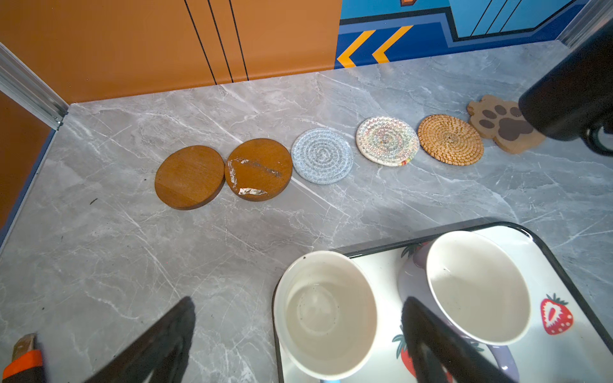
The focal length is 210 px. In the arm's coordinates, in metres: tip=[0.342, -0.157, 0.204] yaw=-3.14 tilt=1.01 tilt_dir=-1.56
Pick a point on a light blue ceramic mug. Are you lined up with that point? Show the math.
Light blue ceramic mug: at (327, 318)
Where the gripper would land, going straight down: (297, 321)
Gap right in the image ≈ 0.034 m
Gap up in the image ≈ 0.002 m
Image right, in the arm's axes = (cos(yaw), sin(yaw)) = (cos(-3.14), sin(-3.14)) = (-1.000, -0.002)
Image up, in the arm's axes = (-sin(yaw), cos(yaw)) = (0.002, -1.000)
Move = gap right * image right + gap up * image up = 0.034 * (-1.000, -0.002) + 0.002 * (0.002, -1.000) = (-0.034, -0.002) m
New position = tip + move = (0.342, -0.157) + (-0.034, -0.002) = (0.308, -0.159) m
Length of the move = sqrt((-0.034)^2 + (-0.002)^2) = 0.034 m
Lined up (within 0.02 m)? 0.034 >= 0.02, so no
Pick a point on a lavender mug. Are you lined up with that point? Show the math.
Lavender mug: at (478, 284)
Where the gripper would land, going straight down: (297, 321)
Gap right in the image ≈ 0.193 m
Gap up in the image ≈ 0.029 m
Image right, in the arm's axes = (cos(yaw), sin(yaw)) = (cos(-3.14), sin(-3.14)) = (-1.000, -0.002)
Image up, in the arm's axes = (-sin(yaw), cos(yaw)) = (0.002, -1.000)
Move = gap right * image right + gap up * image up = 0.193 * (-1.000, -0.002) + 0.029 * (0.002, -1.000) = (-0.193, -0.029) m
New position = tip + move = (0.342, -0.157) + (-0.193, -0.029) = (0.149, -0.186) m
Length of the move = sqrt((-0.193)^2 + (-0.029)^2) = 0.195 m
Lined up (within 0.02 m)? 0.195 >= 0.02, so no
